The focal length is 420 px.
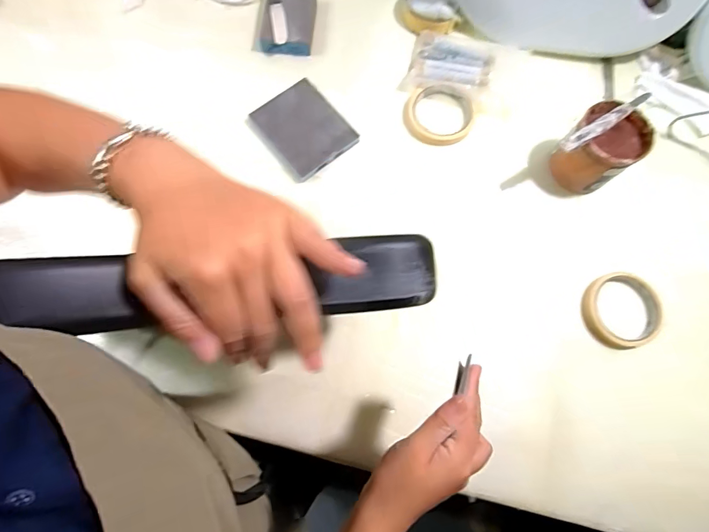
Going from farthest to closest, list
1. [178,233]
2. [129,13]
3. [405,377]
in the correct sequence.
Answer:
[129,13]
[405,377]
[178,233]

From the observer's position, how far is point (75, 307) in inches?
8.70

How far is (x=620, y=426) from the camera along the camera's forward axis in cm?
47.8

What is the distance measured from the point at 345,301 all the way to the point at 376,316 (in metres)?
0.268

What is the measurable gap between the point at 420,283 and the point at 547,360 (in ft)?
1.226

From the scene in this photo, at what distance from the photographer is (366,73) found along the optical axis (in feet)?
1.934

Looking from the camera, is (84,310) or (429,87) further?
(429,87)

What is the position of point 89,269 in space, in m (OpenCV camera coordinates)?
(-0.146, 0.002, 0.229)

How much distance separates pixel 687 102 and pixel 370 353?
55.9 centimetres

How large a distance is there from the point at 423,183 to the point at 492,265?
0.144 meters

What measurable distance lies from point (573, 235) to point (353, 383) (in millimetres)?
351

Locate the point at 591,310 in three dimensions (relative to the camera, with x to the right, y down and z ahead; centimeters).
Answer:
(29.5, 5.5, 51.7)

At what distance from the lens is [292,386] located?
0.485 metres

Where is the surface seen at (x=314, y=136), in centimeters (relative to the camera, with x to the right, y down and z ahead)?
(-5.3, -17.0, 54.7)

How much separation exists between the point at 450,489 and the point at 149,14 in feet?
2.357

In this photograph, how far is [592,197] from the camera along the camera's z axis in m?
0.552

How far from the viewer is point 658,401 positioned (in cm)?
49.4

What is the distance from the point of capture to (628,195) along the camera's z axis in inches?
21.62

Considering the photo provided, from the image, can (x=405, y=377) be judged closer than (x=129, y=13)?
Yes

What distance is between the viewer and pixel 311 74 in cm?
59.1

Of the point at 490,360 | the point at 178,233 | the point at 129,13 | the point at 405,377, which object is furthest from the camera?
the point at 129,13

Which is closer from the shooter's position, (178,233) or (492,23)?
(178,233)

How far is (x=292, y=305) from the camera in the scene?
8.57 inches
